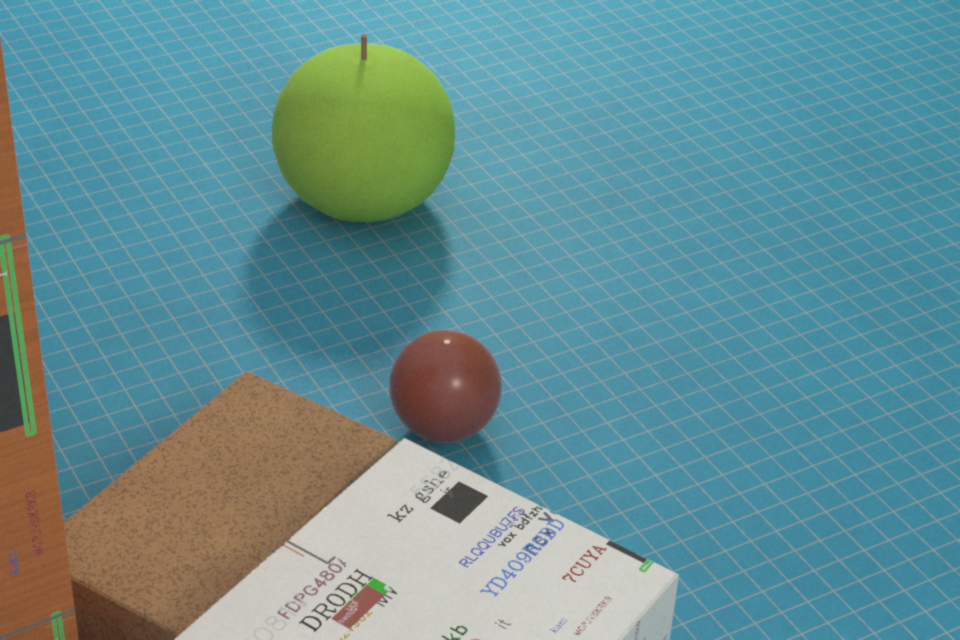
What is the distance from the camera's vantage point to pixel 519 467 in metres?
0.666

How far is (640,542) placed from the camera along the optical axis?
0.638 meters

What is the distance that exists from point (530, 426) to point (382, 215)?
0.126 m

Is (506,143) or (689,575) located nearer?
(689,575)

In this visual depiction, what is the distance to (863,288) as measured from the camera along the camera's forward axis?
2.491 feet

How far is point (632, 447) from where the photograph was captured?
26.65 inches

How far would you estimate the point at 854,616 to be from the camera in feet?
2.018

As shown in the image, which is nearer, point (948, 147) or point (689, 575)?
point (689, 575)

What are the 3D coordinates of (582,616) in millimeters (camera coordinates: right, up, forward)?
(29, -83, 528)

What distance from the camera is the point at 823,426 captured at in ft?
2.265

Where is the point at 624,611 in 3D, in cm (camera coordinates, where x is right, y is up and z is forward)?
(4.0, -8.1, 53.0)

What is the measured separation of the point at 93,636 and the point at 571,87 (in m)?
0.394

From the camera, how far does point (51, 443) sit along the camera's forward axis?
0.480 meters

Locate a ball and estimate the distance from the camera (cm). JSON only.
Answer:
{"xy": [445, 386], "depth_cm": 64.9}

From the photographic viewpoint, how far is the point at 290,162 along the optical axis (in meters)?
0.753

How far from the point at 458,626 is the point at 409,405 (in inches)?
5.65

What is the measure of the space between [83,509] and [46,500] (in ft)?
0.339
